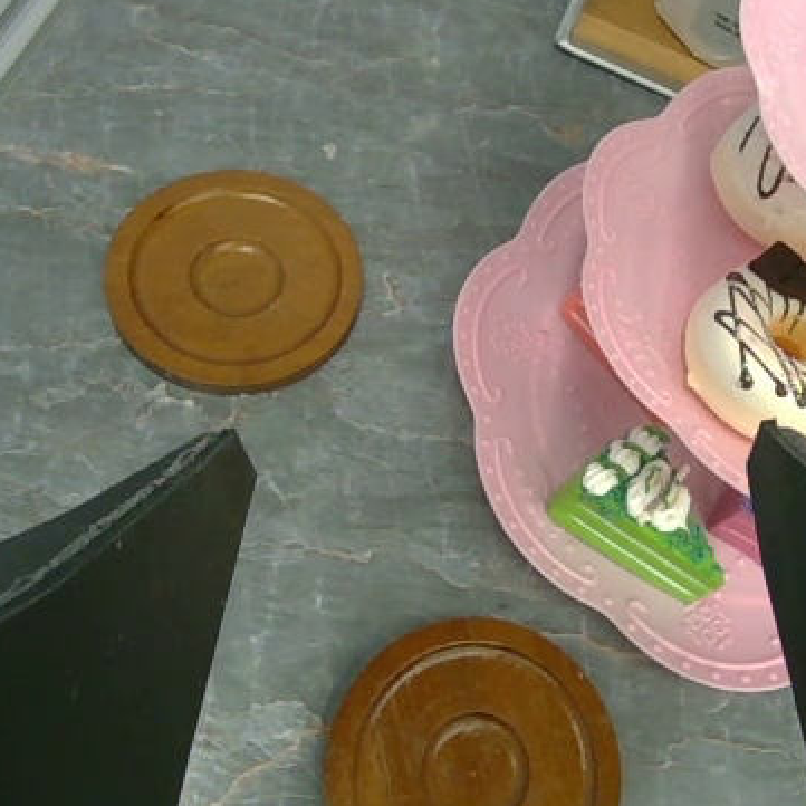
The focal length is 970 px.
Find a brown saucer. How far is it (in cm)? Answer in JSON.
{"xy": [469, 766], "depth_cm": 35.2}
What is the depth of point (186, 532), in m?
0.118
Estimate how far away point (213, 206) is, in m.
0.438
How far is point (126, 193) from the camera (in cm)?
44.1
